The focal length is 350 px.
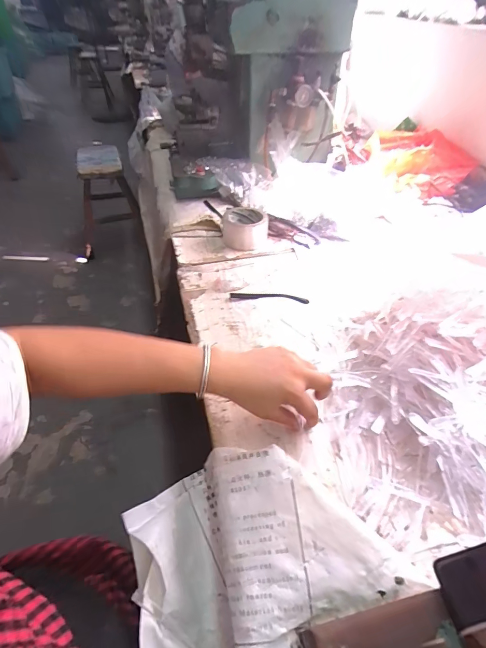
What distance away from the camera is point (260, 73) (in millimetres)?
858

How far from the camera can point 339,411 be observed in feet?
1.583

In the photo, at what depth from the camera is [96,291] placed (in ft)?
7.656

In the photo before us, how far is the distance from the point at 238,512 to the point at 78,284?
233.9 centimetres

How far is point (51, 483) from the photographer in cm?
133.4

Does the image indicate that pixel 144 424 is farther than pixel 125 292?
No

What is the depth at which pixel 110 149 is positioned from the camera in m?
2.255

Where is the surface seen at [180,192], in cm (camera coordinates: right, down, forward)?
(-18.4, -38.7, 103.6)

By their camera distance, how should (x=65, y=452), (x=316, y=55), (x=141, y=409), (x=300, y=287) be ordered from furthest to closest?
1. (x=141, y=409)
2. (x=65, y=452)
3. (x=316, y=55)
4. (x=300, y=287)

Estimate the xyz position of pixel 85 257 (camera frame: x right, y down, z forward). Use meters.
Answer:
(-1.119, -0.472, 2.492)

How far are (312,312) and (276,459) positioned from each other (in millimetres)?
316

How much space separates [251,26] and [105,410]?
148.0cm

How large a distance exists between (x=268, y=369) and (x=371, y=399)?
18.5cm

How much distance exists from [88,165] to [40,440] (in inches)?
60.88

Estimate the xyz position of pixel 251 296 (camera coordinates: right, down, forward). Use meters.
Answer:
(0.017, -0.053, 0.686)

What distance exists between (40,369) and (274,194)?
0.775 metres

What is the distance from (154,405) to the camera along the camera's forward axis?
1619 mm

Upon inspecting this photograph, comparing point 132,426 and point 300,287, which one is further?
point 132,426

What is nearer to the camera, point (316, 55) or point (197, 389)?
point (197, 389)

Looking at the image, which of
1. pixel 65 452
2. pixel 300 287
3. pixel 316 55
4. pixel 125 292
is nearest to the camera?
pixel 300 287

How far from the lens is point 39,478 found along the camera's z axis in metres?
1.344

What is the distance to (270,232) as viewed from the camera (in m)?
0.860

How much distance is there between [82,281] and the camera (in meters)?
2.388
